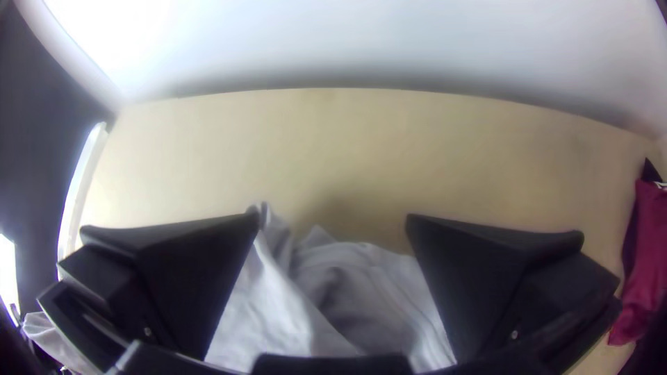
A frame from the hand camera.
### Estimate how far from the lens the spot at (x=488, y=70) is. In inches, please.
About 10.8 in from the camera.

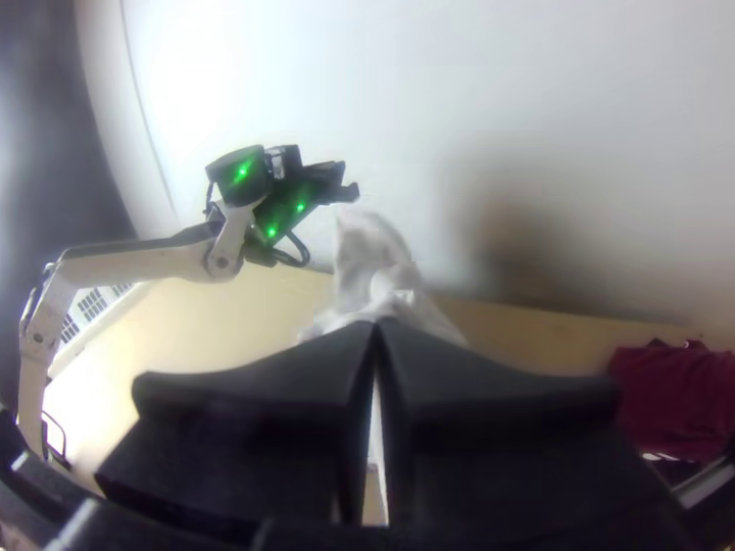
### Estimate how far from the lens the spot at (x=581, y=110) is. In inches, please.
About 16.3 in from the camera.

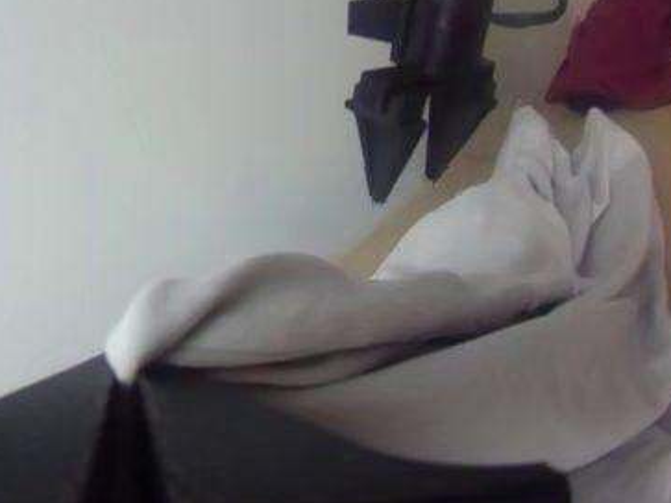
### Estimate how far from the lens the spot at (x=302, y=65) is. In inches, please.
About 29.6 in from the camera.

